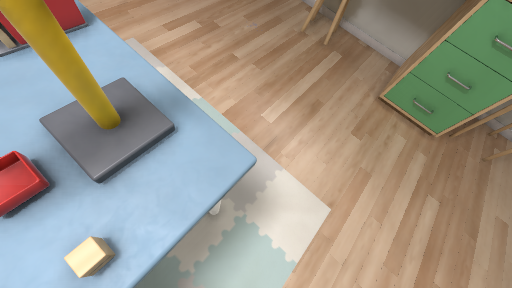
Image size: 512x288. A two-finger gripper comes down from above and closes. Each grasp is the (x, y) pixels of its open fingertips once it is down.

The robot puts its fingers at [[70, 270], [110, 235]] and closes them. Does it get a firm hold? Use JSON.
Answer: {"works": true}

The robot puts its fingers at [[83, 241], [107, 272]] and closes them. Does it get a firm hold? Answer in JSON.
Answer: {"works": true}

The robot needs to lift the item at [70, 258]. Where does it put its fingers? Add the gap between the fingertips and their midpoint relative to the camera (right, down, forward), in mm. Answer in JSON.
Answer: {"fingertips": [[75, 239], [112, 276]], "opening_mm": 79, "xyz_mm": [-233, 163, 303]}

